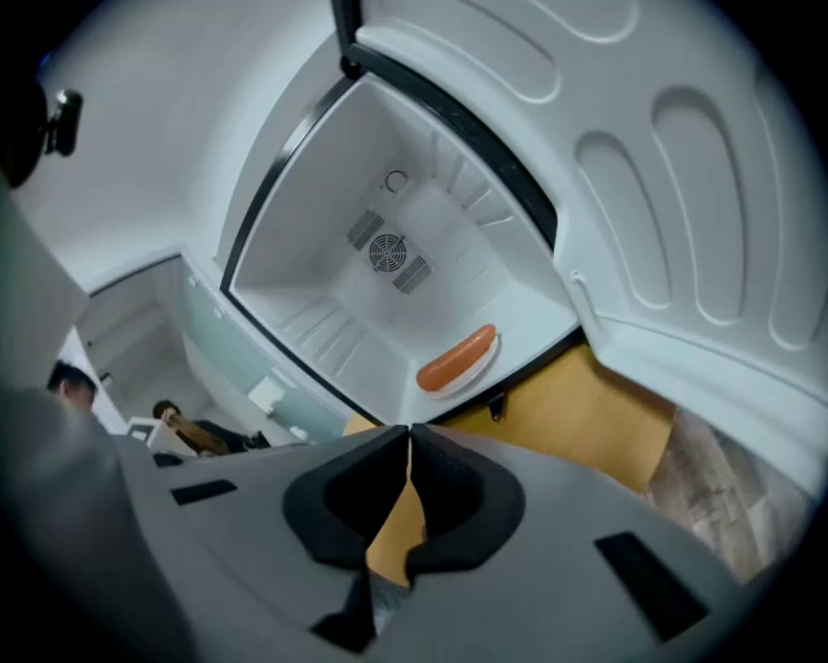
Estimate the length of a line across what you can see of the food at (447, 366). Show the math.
Actual span ≈ 16.7 cm
Opposite edges: (419, 386), (496, 333)
Apparent span = √((496 − 419)² + (386 − 333)²) = 93 px
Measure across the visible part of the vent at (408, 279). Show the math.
Actual span ≈ 8.2 cm
Opposite edges: (399, 289), (424, 263)
Apparent span = √((424 − 399)² + (289 − 263)²) = 36 px
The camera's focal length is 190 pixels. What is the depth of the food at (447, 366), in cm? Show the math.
Depth = focal length × actual span / apparent span = 190 × 16.7 / 93 = 34.1 cm
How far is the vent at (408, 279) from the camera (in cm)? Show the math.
Depth = focal length × actual span / apparent span = 190 × 8.2 / 36 = 43.3 cm
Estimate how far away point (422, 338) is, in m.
0.494
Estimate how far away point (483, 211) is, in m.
0.262
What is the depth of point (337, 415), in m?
1.270
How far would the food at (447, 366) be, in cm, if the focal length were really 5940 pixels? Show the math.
Depth = focal length × actual span / apparent span = 5940 × 16.7 / 93 = 1066.6 cm
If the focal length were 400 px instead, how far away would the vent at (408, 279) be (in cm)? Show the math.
Depth = focal length × actual span / apparent span = 400 × 8.2 / 36 = 91.1 cm
